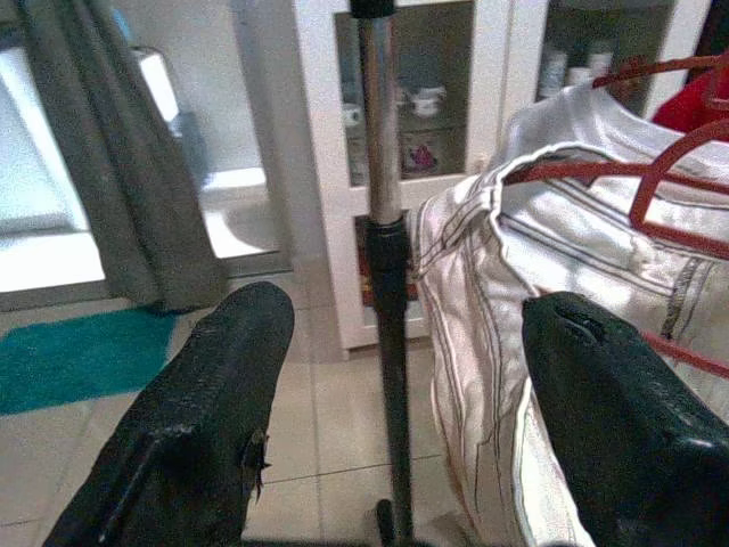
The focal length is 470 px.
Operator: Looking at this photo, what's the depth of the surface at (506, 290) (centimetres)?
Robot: That's 25.1cm.
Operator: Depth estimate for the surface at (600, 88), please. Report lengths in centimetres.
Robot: The depth is 35.5cm.
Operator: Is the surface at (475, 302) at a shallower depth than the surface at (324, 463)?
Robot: yes
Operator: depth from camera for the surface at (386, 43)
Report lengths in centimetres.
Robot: I'd estimate 25.1cm.
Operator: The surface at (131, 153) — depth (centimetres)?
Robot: Estimated at 105.0cm.
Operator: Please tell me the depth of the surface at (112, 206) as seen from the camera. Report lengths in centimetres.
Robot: Roughly 111.8cm.
